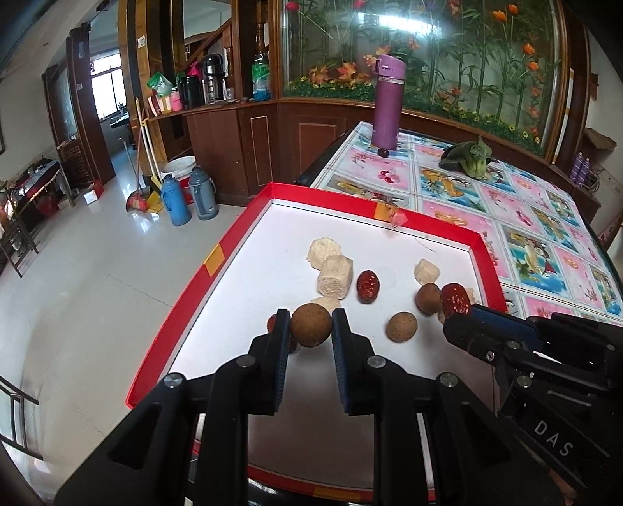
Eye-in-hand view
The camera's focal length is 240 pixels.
farther from camera: the spot at pixel x=240, y=259 or the spot at pixel x=201, y=246?
the spot at pixel x=201, y=246

farther from camera: the spot at pixel x=184, y=196 or the spot at pixel x=129, y=258?
the spot at pixel x=184, y=196

farther from camera: the spot at pixel x=146, y=389 or the spot at pixel x=180, y=183?
the spot at pixel x=180, y=183

What depth does the camera see the spot at pixel x=217, y=192 at?
about 159 cm

